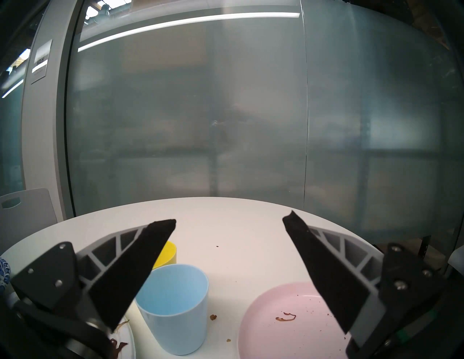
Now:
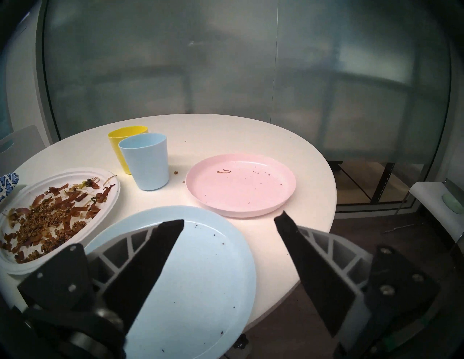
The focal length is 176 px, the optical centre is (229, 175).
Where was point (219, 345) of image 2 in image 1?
out of view
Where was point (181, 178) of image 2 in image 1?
[224, 332]
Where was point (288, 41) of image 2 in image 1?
[318, 121]
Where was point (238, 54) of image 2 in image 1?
[266, 136]
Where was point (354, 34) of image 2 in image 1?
[384, 106]
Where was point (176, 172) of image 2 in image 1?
[214, 317]
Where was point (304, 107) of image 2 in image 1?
[338, 187]
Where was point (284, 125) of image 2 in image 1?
[317, 207]
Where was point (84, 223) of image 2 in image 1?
out of view
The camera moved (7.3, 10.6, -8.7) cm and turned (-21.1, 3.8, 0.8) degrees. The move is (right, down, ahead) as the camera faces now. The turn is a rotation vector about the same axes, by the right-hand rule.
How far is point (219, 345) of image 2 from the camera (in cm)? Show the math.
Same point in image 1: out of view, so can't triangulate
Depth ≈ 11.2 cm
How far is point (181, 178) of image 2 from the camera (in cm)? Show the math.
Same point in image 1: (224, 332)
Lens distortion: too large to triangulate
Depth ≈ 33.3 cm
